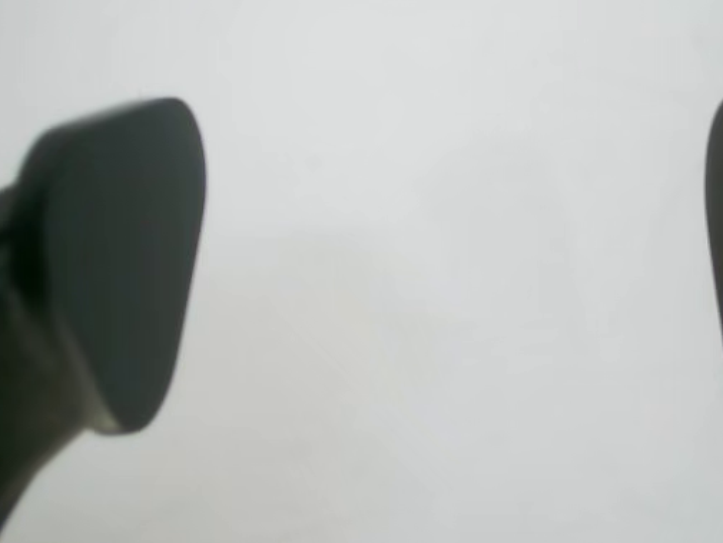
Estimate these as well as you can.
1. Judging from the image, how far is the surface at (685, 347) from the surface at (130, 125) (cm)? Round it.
12
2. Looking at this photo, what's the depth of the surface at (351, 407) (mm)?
174
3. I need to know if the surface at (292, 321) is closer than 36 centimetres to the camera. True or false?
true
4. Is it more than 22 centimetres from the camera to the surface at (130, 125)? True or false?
false
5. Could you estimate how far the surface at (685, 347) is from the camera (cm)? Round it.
16
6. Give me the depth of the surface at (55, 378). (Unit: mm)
83
